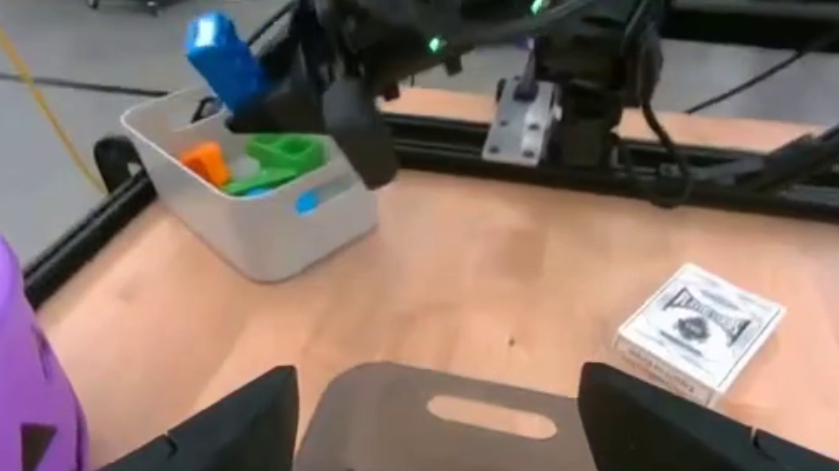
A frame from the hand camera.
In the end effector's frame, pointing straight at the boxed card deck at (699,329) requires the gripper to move down.
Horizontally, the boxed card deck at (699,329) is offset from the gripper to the right.
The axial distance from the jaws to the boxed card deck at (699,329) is 20.5 cm.
